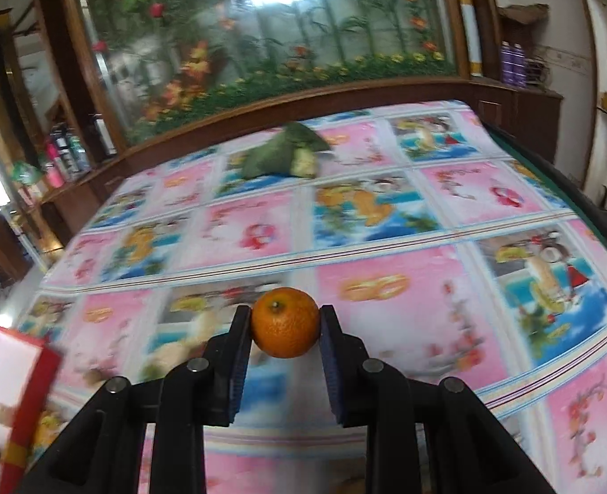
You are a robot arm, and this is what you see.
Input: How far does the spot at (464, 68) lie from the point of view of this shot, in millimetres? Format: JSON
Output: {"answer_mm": 908}
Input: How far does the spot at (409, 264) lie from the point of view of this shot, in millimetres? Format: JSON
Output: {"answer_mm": 211}
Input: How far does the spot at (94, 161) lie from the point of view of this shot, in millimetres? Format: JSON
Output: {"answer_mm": 1175}
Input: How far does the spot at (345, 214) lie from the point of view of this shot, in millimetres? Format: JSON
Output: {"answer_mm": 280}
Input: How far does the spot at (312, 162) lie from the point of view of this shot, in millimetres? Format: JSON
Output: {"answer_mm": 346}
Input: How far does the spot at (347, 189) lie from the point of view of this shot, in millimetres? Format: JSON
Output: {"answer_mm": 320}
